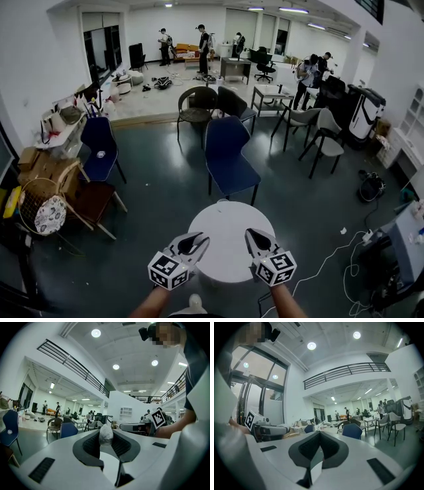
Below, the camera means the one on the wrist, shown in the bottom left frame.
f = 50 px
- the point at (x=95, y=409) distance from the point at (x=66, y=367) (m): 7.0
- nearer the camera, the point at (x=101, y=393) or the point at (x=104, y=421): point at (x=104, y=421)
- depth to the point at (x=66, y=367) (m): 1.8
